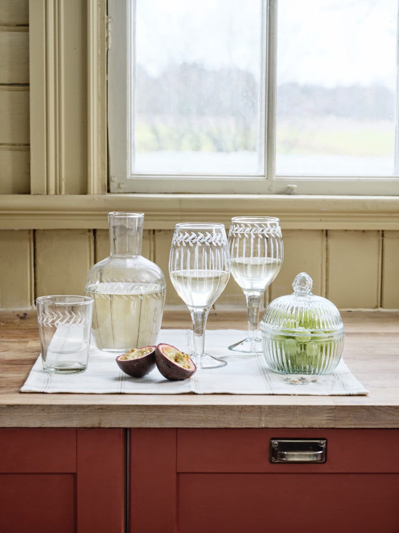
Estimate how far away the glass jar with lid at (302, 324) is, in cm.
167.3
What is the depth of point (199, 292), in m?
1.686
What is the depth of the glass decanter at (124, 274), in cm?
178.5
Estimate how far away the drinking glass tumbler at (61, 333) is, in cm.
167.8
